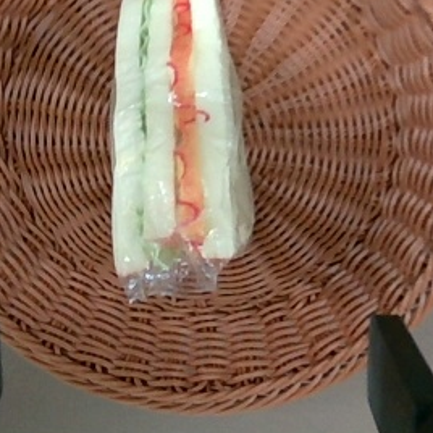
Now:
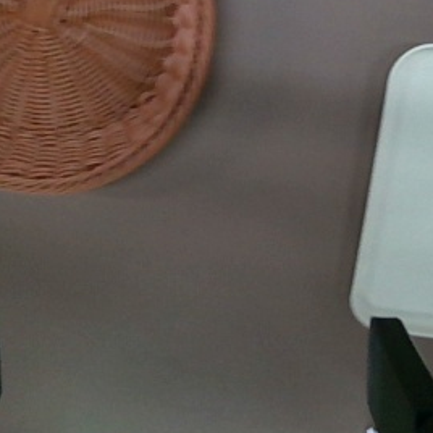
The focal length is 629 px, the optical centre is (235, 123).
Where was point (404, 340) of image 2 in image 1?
on the gripper
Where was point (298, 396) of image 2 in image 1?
out of view
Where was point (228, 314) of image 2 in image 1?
out of view
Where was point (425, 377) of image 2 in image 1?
on the gripper
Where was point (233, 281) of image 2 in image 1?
out of view
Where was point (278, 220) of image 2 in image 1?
out of view
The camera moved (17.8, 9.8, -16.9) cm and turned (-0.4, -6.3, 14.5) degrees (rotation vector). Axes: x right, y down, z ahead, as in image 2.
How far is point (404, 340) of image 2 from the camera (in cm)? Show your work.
In image 1: it moves with the camera, so can't triangulate
Depth by eye ≈ 13.2 cm
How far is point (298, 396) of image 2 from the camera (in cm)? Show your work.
In image 1: out of view, so can't triangulate
Depth by eye ≈ 61.1 cm
